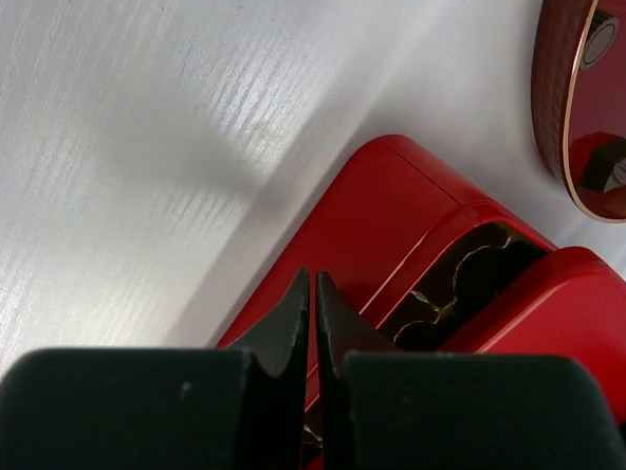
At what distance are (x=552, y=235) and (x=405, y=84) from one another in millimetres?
191

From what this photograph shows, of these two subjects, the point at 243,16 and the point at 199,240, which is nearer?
the point at 243,16

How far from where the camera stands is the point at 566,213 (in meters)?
0.274

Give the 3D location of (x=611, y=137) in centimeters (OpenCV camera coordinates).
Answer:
(17.6, -5.8, 23.8)

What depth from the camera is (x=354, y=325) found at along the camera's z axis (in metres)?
0.095

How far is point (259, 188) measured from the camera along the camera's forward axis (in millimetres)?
156

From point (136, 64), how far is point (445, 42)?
0.361 feet

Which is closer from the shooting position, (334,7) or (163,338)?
(334,7)

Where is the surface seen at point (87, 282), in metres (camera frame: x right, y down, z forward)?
(-0.080, 0.017, 0.147)

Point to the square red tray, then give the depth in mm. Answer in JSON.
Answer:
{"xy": [388, 212], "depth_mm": 138}

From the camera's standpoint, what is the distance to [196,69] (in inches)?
4.81

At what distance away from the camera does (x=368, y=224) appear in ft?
0.469

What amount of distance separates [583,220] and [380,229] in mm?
230

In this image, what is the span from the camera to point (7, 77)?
0.105 metres

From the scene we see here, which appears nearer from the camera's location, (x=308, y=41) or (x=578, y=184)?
(x=308, y=41)

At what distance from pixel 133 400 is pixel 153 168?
11.4 centimetres

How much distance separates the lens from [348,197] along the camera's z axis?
0.514 feet

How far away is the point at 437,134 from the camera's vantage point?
0.592ft
